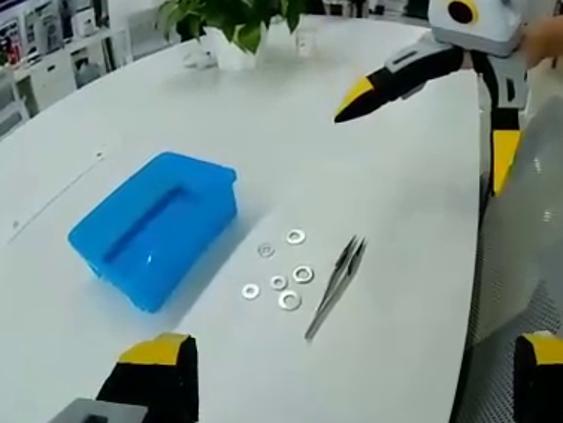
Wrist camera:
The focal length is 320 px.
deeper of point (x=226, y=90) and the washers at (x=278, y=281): point (x=226, y=90)
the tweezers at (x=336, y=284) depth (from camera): 27.6 centimeters
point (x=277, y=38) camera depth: 110.7 centimeters
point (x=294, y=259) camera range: 30.4 centimeters
